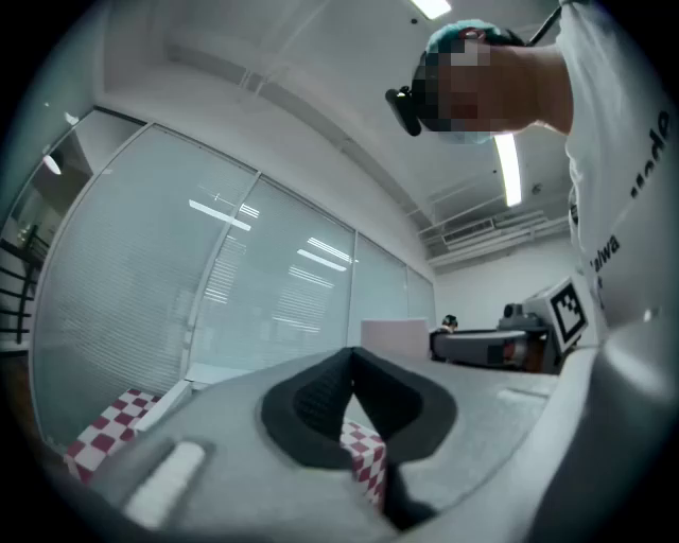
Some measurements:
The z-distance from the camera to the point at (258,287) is 106 centimetres.
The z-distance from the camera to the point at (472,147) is 167 centimetres.
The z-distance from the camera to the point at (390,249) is 241 centimetres.
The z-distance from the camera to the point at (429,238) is 357 centimetres.
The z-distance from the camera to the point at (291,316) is 117 centimetres.
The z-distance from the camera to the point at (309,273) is 139 centimetres.
